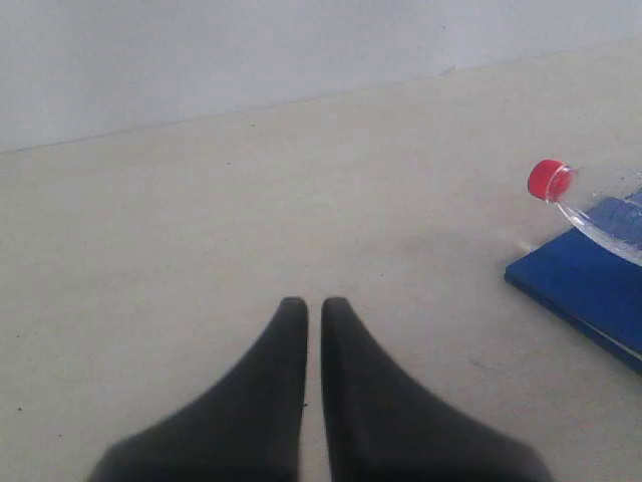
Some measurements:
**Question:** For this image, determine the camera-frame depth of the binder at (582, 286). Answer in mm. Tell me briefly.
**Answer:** The binder at (582, 286) sits 332 millimetres from the camera.

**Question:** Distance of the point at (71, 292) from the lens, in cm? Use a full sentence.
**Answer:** From the viewpoint of this photo, the point at (71, 292) is 37.6 centimetres away.

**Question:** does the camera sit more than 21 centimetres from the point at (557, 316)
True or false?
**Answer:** true

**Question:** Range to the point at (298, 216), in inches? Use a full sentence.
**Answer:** The camera is separated from the point at (298, 216) by 17.0 inches.

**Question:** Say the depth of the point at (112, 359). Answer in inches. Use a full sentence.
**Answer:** The camera sees the point at (112, 359) at a depth of 12.7 inches.

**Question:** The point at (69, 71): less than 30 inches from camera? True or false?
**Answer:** true

